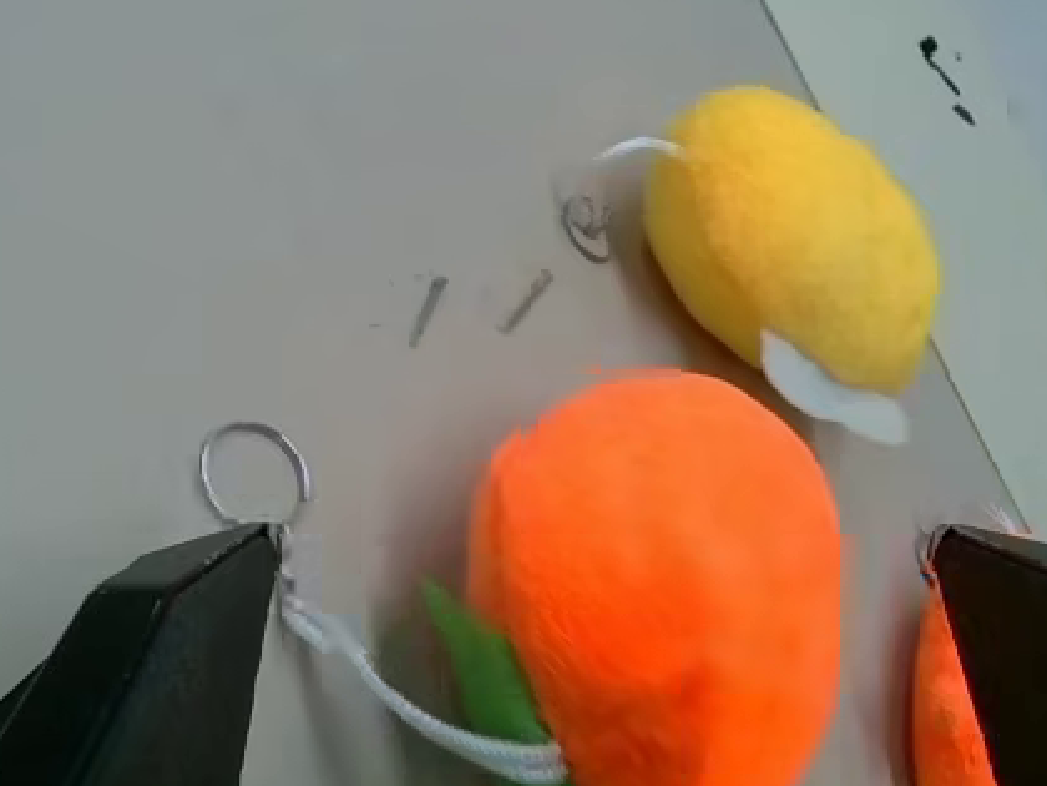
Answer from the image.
the orange fish plush near (656, 545)-the toy near (788, 243) closer to camera	The orange fish plush
the toy near (788, 243) long side	0.09 m
the toy near (788, 243) distance from the orange fish plush near (656, 545)	0.11 m
